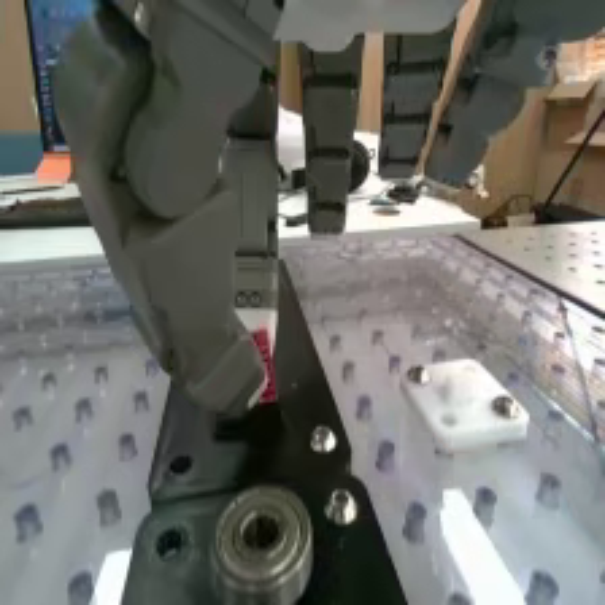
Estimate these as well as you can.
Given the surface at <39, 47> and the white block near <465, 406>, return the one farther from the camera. The surface at <39, 47>.
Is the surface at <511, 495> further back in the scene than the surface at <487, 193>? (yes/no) No.
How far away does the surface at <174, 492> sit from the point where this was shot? 11.5 centimetres.
